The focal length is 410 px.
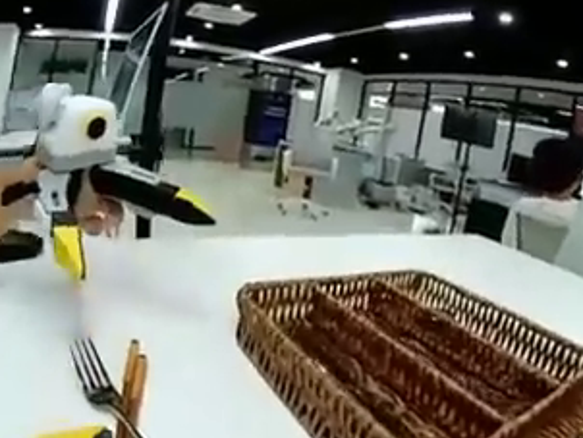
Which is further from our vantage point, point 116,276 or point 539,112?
point 539,112

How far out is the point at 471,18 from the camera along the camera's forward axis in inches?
159.67

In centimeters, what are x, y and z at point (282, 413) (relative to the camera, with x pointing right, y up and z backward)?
(-0.9, -14.2, -27.5)

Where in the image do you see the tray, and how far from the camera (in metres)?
(452, 404), 0.246 metres

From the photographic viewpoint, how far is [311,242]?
0.759 m

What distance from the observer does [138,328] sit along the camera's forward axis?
368mm

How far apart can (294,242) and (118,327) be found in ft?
1.389

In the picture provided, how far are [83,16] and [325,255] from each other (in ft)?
19.542

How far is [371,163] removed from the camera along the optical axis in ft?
17.874

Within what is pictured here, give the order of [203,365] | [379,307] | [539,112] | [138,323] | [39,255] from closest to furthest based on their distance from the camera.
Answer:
[203,365] → [138,323] → [379,307] → [39,255] → [539,112]

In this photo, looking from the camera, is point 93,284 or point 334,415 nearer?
point 334,415

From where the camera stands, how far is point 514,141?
487.9cm

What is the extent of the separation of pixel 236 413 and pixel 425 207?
17.143ft

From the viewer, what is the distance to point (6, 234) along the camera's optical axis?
486 millimetres

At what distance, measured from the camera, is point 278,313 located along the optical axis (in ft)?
1.318

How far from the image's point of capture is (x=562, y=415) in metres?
0.255

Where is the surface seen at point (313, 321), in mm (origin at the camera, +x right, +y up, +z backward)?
(22, -103, -404)

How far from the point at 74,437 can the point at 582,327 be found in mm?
640
